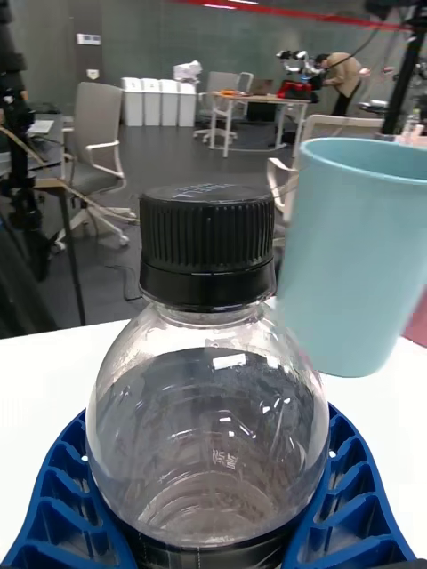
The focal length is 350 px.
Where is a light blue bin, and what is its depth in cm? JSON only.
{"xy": [355, 261], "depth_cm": 30.8}
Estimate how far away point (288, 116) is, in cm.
549.2
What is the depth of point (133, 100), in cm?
578.3
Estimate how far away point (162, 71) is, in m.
5.94
